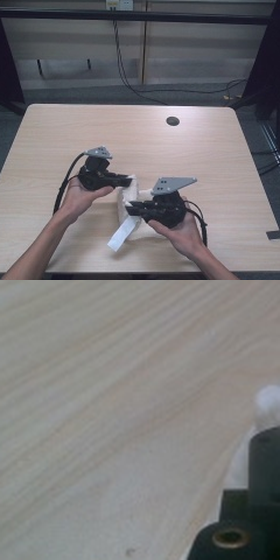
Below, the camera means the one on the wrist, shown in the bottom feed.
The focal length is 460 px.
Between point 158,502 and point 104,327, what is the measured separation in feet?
0.327

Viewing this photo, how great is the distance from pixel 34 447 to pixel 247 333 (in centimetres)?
12.9

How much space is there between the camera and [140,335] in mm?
243

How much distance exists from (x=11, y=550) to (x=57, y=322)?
114mm

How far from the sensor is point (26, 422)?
0.206 meters

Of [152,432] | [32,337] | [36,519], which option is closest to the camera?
[36,519]

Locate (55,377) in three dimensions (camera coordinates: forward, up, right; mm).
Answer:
(222, 19, -36)

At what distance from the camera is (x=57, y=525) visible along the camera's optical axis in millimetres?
181

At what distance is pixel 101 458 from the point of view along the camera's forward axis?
200 millimetres

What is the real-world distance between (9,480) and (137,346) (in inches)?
3.58

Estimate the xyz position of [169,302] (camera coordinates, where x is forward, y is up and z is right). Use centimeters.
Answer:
(26.1, 6.5, 1.7)

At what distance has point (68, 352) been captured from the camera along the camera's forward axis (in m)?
0.231

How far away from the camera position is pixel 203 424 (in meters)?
0.215

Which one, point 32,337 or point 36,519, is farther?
point 32,337

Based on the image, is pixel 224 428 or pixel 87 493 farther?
pixel 224 428

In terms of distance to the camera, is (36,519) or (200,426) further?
(200,426)

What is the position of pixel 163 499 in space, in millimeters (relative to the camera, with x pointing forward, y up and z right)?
(191, -33, 10)

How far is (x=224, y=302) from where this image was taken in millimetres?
267

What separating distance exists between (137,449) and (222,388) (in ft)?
0.184

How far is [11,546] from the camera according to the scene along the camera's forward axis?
0.176 metres

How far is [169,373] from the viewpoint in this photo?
0.757 feet

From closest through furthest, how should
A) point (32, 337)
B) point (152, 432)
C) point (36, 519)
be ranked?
1. point (36, 519)
2. point (152, 432)
3. point (32, 337)

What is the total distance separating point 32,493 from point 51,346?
0.251 ft
